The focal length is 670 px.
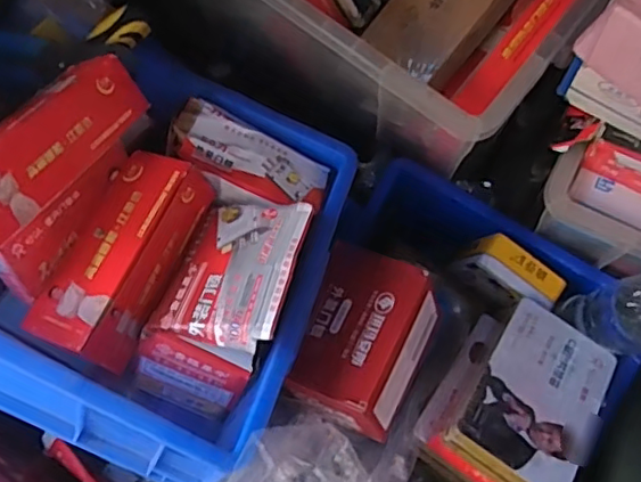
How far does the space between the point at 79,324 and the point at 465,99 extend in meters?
0.373

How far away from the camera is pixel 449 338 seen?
63.5 centimetres

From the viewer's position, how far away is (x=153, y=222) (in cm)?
49.3

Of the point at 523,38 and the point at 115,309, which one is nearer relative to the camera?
the point at 115,309

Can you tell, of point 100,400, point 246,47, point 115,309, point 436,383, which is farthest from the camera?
point 246,47

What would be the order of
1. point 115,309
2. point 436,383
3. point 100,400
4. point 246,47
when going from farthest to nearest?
point 246,47 → point 436,383 → point 100,400 → point 115,309

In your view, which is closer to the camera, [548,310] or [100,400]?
[100,400]

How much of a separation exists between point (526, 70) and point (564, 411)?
28.7 centimetres

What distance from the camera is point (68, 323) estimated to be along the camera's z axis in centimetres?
46.9

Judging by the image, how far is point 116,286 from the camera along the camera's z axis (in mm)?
477

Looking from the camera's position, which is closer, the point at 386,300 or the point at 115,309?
the point at 115,309

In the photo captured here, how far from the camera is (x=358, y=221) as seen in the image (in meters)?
0.678

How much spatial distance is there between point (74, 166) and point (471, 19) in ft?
1.273

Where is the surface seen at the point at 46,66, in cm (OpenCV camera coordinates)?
(-22.1, -14.0, 53.3)

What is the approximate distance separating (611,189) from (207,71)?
51.6 cm

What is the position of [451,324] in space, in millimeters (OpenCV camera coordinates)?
(125, 80, 641)

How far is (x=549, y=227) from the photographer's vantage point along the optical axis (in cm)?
65.2

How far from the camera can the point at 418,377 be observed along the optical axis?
0.604m

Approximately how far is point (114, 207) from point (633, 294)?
0.425 m

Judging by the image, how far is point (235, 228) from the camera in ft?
1.702

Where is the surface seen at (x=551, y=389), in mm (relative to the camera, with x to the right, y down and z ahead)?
(195, 125, 568)

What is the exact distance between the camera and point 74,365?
525 millimetres

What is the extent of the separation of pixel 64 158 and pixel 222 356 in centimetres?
17.9
